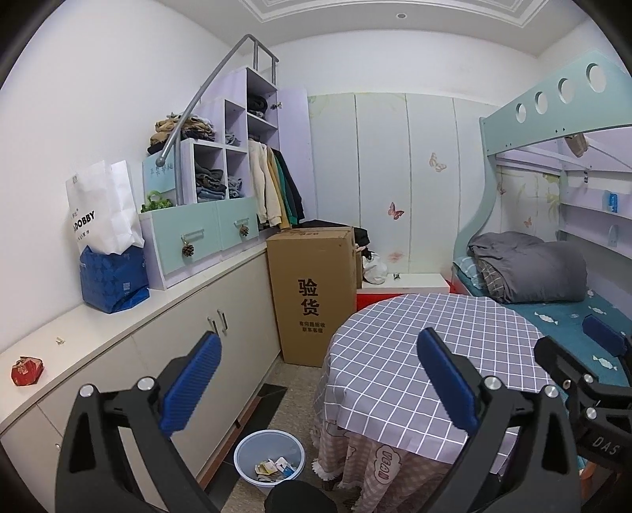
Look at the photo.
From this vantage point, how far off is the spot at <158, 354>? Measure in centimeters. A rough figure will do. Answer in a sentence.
Its depth is about 59 centimeters.

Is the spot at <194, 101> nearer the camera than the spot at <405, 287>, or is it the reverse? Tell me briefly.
the spot at <194, 101>

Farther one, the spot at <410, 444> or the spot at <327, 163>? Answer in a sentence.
The spot at <327, 163> is deeper.

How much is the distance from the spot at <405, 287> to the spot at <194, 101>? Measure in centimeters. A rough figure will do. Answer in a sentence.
It's about 167 centimeters.

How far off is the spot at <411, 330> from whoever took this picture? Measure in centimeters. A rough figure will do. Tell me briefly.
About 56 centimeters.

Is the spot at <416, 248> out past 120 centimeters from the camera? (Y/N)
Y

